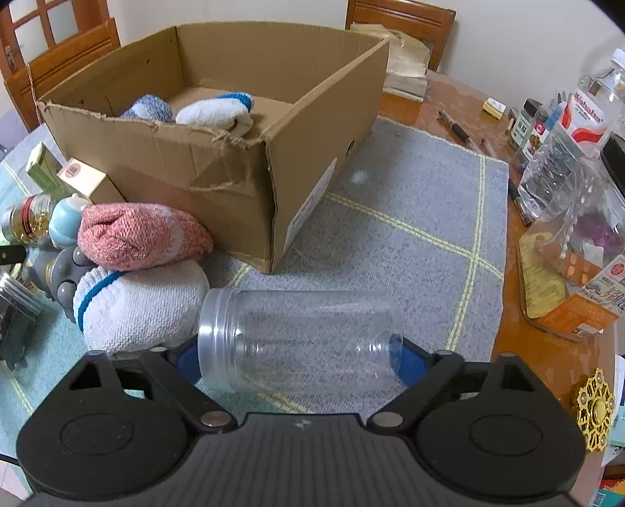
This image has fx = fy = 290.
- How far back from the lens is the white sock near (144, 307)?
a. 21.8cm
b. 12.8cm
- b.
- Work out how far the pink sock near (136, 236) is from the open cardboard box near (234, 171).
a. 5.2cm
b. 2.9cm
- a.
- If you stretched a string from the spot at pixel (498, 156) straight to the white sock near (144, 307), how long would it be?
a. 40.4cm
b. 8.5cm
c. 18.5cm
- a.
